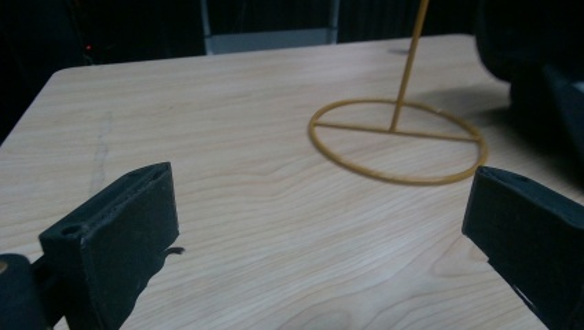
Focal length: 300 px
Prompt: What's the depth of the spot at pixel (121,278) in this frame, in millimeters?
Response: 65

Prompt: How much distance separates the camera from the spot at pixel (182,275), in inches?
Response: 6.1

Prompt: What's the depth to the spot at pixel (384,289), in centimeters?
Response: 15.0

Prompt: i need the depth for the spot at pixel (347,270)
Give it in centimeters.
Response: 16.0

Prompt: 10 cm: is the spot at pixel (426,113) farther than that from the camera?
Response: Yes.

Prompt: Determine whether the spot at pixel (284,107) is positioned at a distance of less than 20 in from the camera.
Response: Yes.

